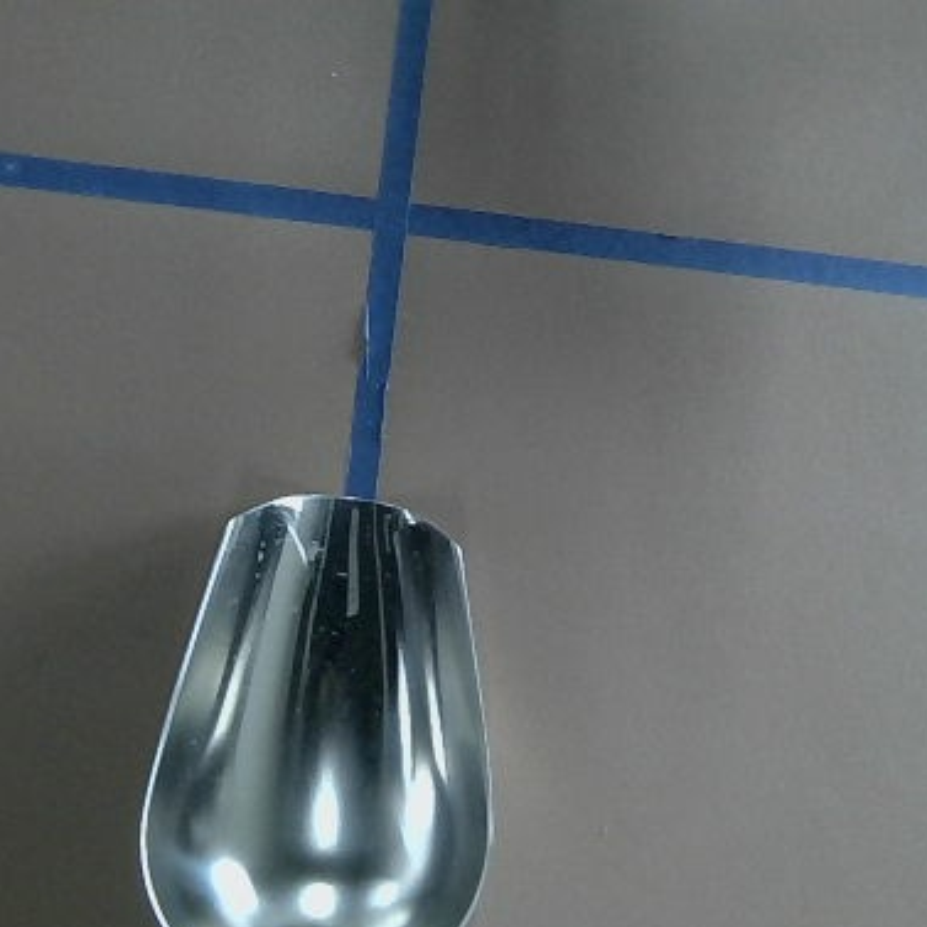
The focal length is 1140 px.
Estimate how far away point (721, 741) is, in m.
0.363
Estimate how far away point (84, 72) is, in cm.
35.1
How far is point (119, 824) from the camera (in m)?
0.353
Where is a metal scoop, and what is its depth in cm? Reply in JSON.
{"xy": [318, 797], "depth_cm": 32.6}
